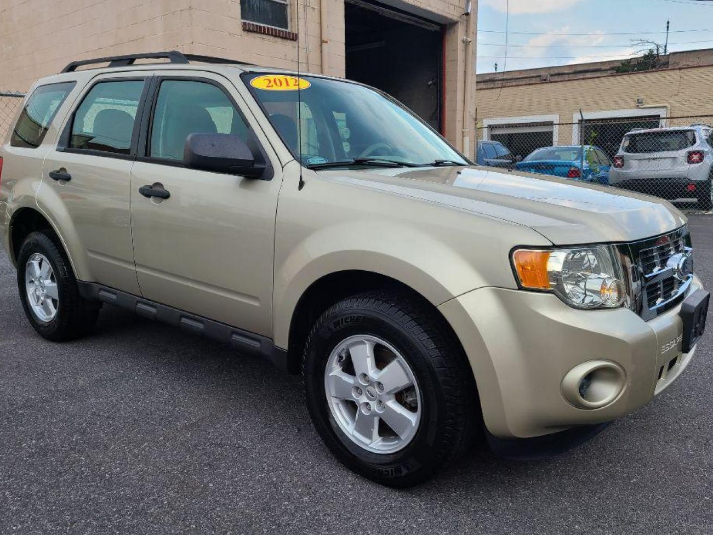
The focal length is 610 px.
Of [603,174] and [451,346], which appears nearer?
[451,346]

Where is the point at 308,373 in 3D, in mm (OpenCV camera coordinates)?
(-211, 464, 2653)

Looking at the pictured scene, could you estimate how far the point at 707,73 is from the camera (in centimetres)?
2606

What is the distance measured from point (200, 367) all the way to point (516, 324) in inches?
90.2

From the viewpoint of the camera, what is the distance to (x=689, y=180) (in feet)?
38.1

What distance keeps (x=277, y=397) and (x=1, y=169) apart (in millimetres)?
2787

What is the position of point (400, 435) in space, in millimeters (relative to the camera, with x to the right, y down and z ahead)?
(173, 664, 2406)

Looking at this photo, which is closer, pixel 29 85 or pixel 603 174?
pixel 29 85

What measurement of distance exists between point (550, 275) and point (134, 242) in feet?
7.64

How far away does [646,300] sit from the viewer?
230 centimetres

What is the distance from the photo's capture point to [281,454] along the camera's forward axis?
273 centimetres

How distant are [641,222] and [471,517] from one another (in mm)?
1327

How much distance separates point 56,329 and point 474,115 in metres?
11.9

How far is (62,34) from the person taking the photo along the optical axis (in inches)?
411

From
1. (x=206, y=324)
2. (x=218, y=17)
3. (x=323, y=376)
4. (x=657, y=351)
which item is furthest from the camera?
(x=218, y=17)

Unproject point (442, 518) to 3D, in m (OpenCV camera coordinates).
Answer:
(0.32, 0.94, 2.29)

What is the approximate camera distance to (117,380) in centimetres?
355

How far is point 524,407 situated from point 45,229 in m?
3.47

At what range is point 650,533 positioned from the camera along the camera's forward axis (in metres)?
2.20

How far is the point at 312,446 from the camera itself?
2.81 m

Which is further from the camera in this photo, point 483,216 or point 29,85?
point 29,85

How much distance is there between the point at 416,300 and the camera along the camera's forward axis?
7.75 feet

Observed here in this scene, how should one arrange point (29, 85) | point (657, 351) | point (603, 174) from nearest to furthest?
point (657, 351) < point (29, 85) < point (603, 174)
